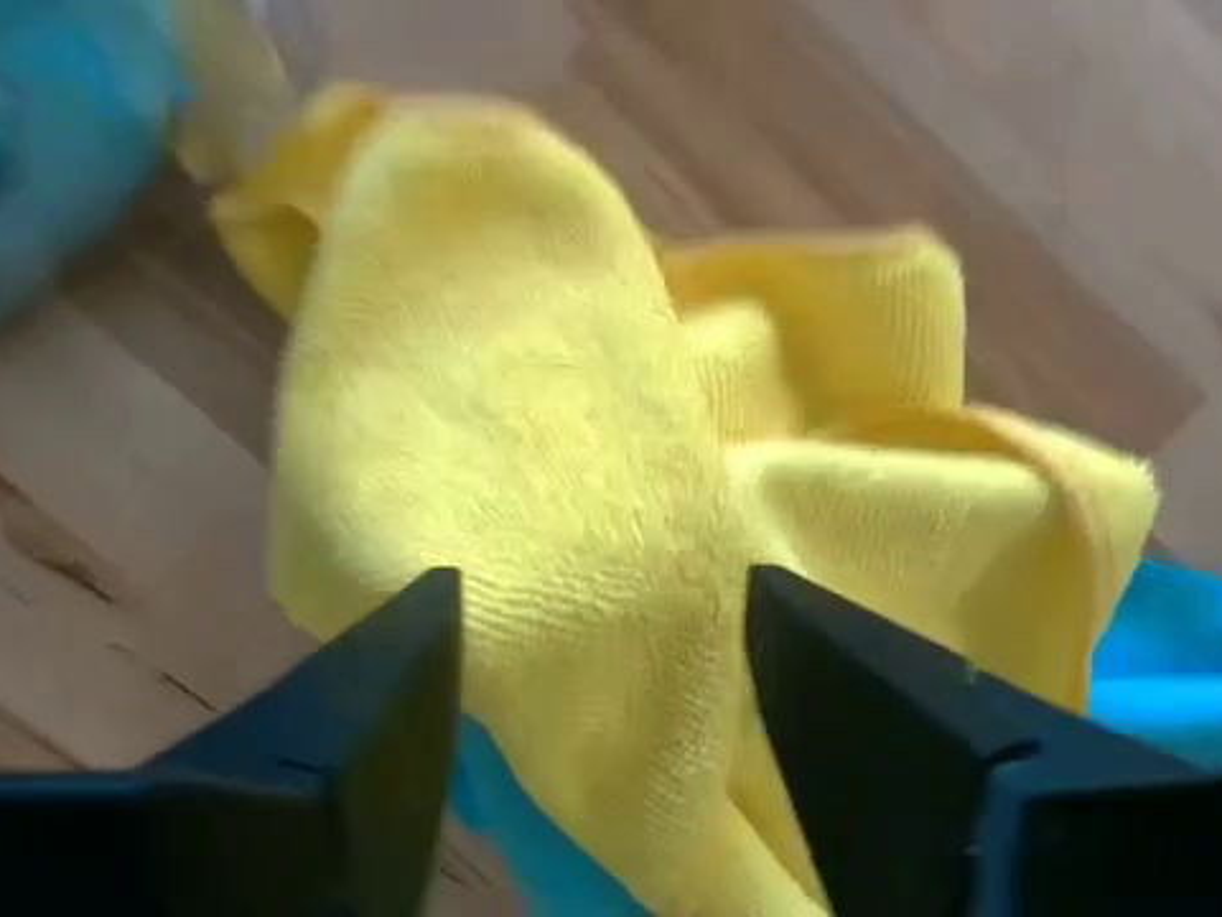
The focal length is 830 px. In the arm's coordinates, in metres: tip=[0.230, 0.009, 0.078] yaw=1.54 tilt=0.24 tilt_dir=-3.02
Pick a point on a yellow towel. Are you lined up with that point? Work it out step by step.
Yellow towel: pixel (523, 411)
Where the gripper would land: (604, 557)
Offset right in the image ≈ -0.014 m
Offset up in the image ≈ 0.024 m
Image right, in the arm's axes = (cos(yaw), sin(yaw)) = (cos(1.54), sin(1.54)) = (0.031, 1.000)
Image up, in the arm's axes = (-sin(yaw), cos(yaw)) = (-1.000, 0.031)
Move = offset right * image right + offset up * image up = -0.014 * (0.031, 1.000) + 0.024 * (-1.000, 0.031) = (-0.024, -0.013) m
Goal = tip + move = (0.230, 0.009) + (-0.024, -0.013) = (0.206, -0.004) m
Distance to move = sqrt((-0.024)^2 + (-0.013)^2) = 0.027 m
Lined up (within 0.02 m)? 0.027 >= 0.02, so no
